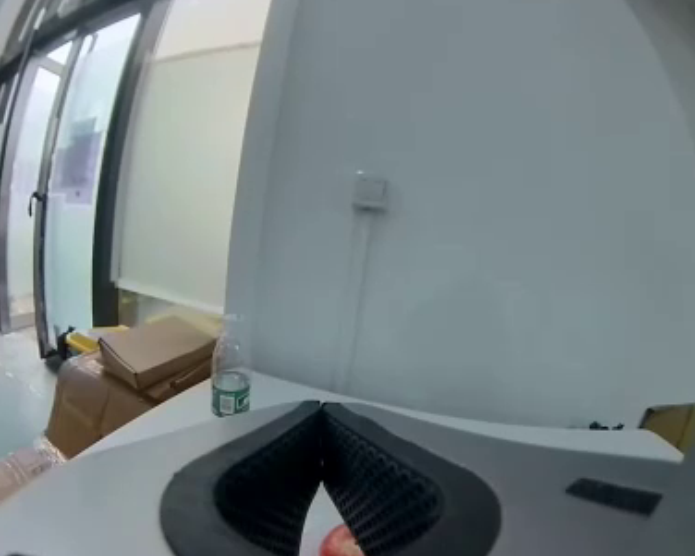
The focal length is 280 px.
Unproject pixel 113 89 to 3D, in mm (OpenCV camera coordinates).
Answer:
(-1269, -1047, 1038)

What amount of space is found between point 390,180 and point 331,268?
0.887ft

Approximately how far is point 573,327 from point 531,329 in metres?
0.14

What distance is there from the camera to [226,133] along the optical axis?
102.5 cm

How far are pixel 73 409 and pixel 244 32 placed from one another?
1.61 metres

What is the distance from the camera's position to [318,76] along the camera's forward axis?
2.150 feet

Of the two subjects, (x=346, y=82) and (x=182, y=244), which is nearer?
(x=346, y=82)

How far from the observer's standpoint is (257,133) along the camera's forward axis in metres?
0.67

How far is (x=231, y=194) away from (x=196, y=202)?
179 mm

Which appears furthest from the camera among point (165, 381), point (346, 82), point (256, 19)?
point (256, 19)

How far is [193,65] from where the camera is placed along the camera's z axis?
101.7 centimetres

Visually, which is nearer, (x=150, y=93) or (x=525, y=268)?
(x=525, y=268)

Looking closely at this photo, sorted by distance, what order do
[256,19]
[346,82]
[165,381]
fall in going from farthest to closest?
[256,19]
[346,82]
[165,381]

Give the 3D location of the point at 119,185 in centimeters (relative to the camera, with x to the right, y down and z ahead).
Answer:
(-113.5, -46.1, 108.8)

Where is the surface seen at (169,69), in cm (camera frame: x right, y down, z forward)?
(-88.1, -106.4, 103.1)

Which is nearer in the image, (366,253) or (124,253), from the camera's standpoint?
(366,253)

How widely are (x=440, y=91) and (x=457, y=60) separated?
11.8 centimetres

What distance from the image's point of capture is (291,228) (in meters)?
0.71

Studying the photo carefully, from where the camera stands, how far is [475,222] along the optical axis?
0.67 metres

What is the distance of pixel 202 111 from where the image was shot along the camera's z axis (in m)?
1.03

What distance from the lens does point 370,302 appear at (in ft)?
2.33

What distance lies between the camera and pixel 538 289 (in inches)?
26.30

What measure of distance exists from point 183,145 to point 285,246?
0.84 metres
